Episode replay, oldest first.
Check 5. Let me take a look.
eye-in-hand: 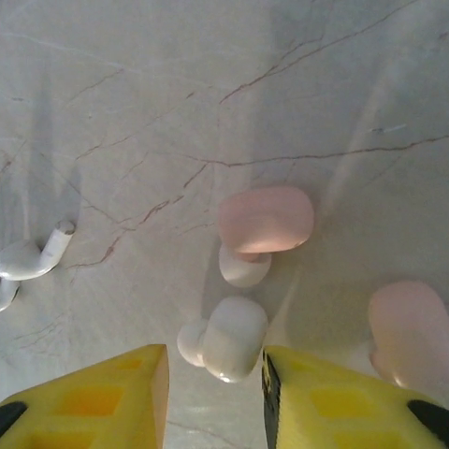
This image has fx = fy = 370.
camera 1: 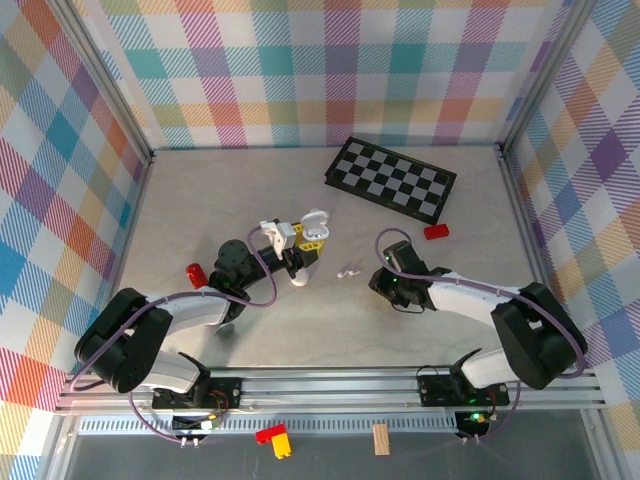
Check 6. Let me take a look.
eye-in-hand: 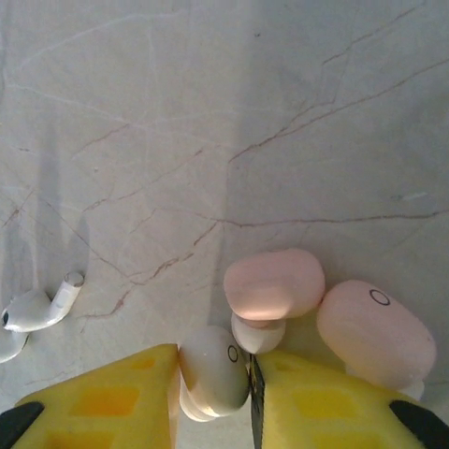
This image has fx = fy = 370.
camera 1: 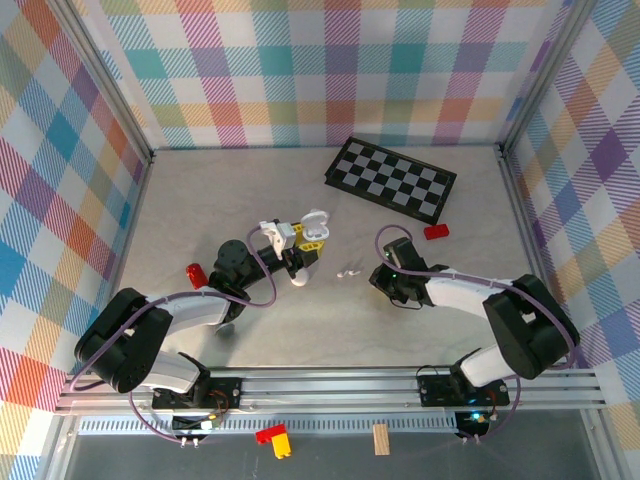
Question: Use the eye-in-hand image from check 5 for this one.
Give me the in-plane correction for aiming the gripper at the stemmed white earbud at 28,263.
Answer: 2.5 inches to the left and 0.2 inches up should do it.

